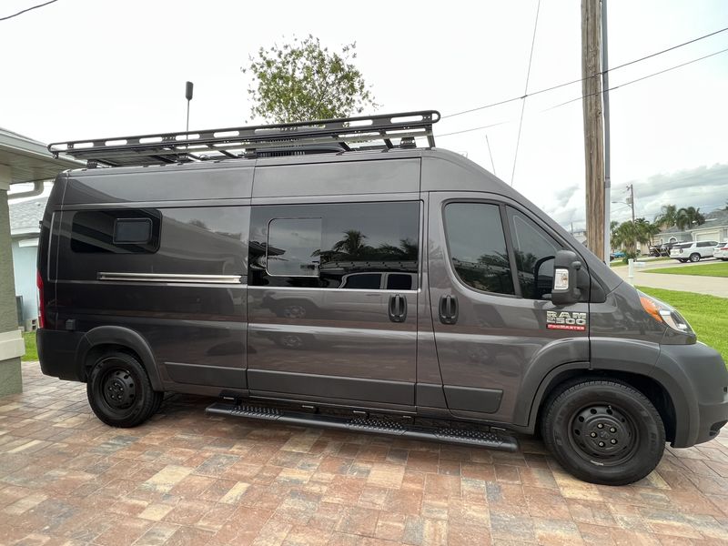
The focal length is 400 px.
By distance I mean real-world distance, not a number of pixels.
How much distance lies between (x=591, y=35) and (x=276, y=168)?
5079 millimetres

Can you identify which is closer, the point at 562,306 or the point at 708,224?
the point at 562,306

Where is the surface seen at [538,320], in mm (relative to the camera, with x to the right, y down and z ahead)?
(1255, 344, 2908)

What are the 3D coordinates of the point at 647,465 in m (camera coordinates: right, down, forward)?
(1.99, 1.35, 2.83)

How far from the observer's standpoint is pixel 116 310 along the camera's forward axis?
12.7ft

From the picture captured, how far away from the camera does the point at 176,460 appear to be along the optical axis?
3.34m

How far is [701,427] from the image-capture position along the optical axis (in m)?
2.76

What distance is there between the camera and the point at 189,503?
275 cm

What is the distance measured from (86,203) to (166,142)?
1069mm

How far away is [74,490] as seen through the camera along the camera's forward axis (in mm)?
2941

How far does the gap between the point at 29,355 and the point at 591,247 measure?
10183 millimetres

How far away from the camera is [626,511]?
2646 millimetres

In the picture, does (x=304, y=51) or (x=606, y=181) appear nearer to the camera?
(x=606, y=181)

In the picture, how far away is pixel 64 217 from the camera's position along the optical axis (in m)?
4.04

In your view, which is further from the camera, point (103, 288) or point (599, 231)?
point (599, 231)

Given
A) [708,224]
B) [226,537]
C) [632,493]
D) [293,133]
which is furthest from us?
[708,224]

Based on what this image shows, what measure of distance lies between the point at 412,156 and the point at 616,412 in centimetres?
243

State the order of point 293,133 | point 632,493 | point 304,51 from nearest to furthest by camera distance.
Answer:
1. point 632,493
2. point 293,133
3. point 304,51

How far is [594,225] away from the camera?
562 centimetres

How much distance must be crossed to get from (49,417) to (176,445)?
1863 mm

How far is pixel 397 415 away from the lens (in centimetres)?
328

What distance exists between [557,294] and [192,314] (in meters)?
3.02

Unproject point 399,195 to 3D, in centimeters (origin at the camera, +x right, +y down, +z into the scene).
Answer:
(28, -62, 320)
